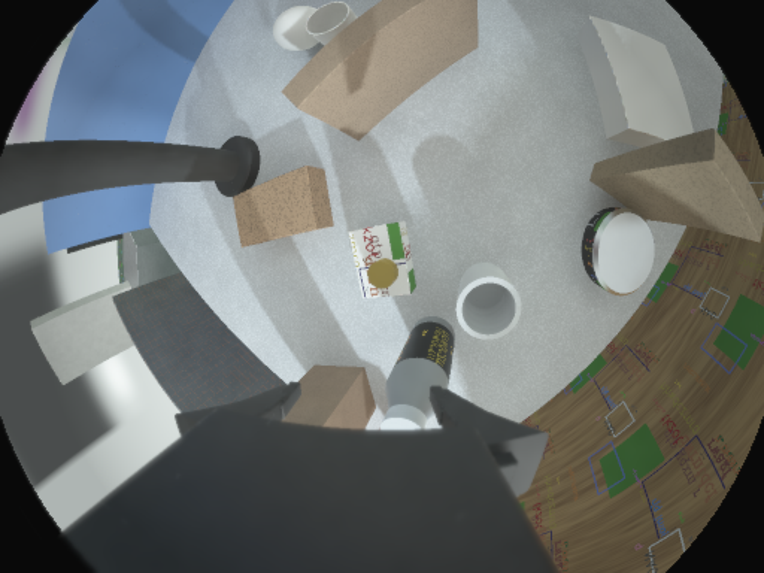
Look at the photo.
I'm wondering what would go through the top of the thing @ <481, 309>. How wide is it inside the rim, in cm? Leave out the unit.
4.4
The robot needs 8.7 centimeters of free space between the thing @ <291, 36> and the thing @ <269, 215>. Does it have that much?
yes
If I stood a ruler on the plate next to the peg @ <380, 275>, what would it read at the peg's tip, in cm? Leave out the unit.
1.6
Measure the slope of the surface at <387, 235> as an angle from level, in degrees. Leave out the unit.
0
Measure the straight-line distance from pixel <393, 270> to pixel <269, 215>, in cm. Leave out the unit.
15.6
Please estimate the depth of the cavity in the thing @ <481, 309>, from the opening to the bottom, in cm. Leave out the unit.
5.7
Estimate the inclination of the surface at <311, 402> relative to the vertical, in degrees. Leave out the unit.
0
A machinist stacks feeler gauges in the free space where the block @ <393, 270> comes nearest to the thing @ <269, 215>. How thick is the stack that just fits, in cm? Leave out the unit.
3.1
